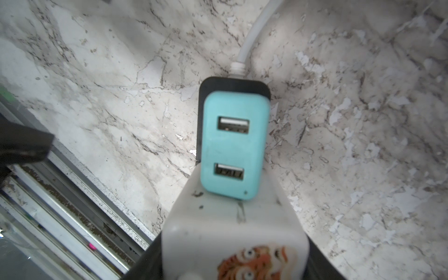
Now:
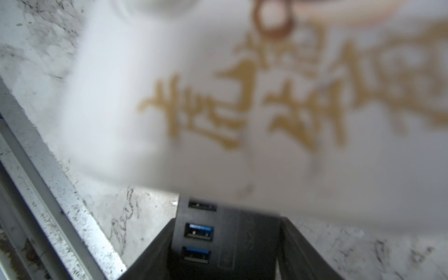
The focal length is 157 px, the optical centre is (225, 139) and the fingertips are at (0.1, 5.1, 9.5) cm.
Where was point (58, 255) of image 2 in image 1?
[124, 231]
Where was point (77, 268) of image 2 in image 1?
[136, 237]
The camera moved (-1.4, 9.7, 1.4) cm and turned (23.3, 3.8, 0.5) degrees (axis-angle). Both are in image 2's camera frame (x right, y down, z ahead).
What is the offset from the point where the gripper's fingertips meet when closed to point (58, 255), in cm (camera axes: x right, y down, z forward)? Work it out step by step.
Same point in image 1: (124, 231)
Lens distortion: small
Without the rotation = (124, 231) rotated by (-23.3, -3.8, -0.5) degrees = (56, 366)
Parallax in y = 366 - 255 = 111 px
Pixels from centre = 366 - 139 = 227 px
Depth = (focal length · move down - pixels from centre · move ahead) / parallax = (157 · 9.7 - 227 · 1.4) / 111 = (1522.9 - 317.8) / 111 = 1205.1 / 111 = 10.9 cm
Right of the camera ≈ -11.6 cm
Down from the camera ≈ 7.6 cm
From the fingertips = (right, down, depth) - fingertips = (-11.6, 7.6, 10.9) - (0.1, 5.1, 9.5) = (-11.7, 2.5, 1.4) cm
Would closing now pinch that exact spot? no
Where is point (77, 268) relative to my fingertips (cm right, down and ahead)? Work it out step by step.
Same point in image 1: (136, 237)
Lens distortion: small
Without the rotation = (136, 237) rotated by (-23.3, -3.8, -0.5) degrees = (72, 379)
Parallax in y = 379 - 268 = 111 px
Pixels from centre = 379 - 139 = 240 px
Depth = (focal length · move down - pixels from centre · move ahead) / parallax = (157 · 9.7 - 240 · 1.4) / 111 = (1522.9 - 336) / 111 = 1186.9 / 111 = 10.7 cm
Right of the camera ≈ -10.1 cm
Down from the camera ≈ 8.3 cm
From the fingertips = (right, down, depth) - fingertips = (-10.1, 8.3, 10.7) - (0.1, 5.1, 9.5) = (-10.2, 3.2, 1.2) cm
Would closing now pinch that exact spot? no
